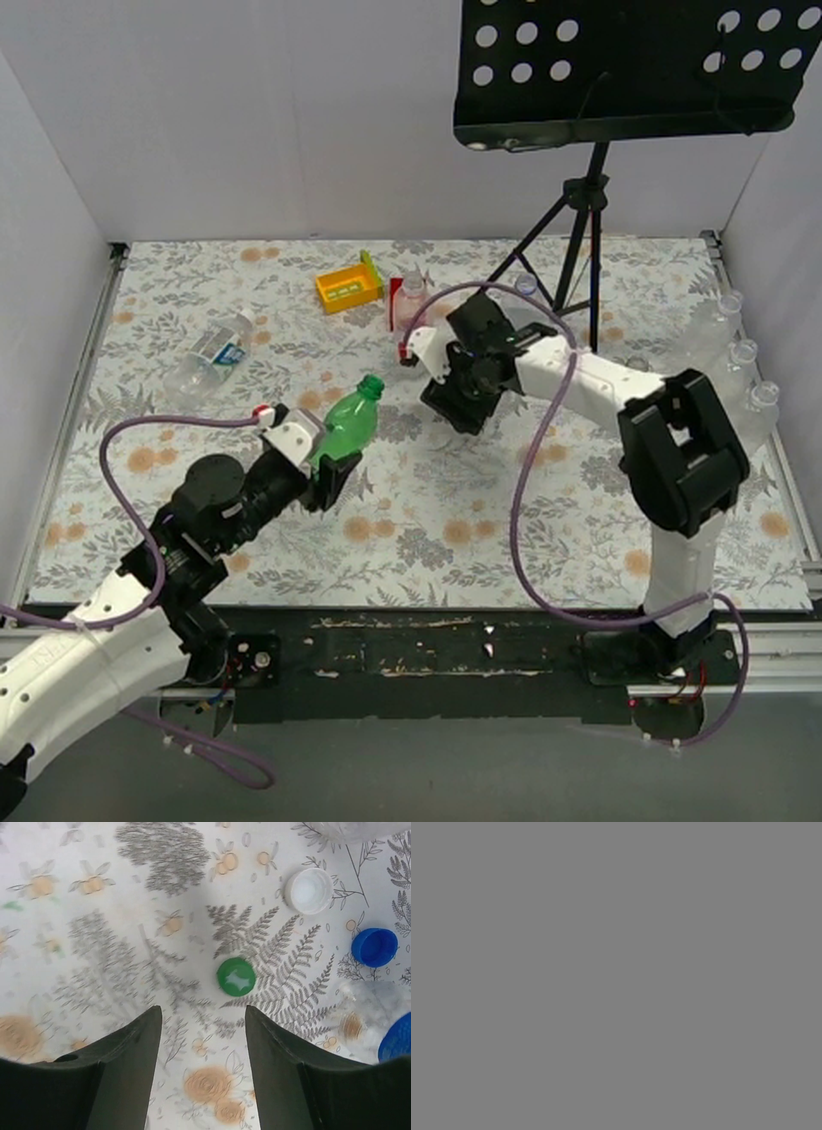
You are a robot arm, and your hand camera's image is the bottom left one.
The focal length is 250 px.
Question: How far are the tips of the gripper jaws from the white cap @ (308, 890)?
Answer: 118 mm away.

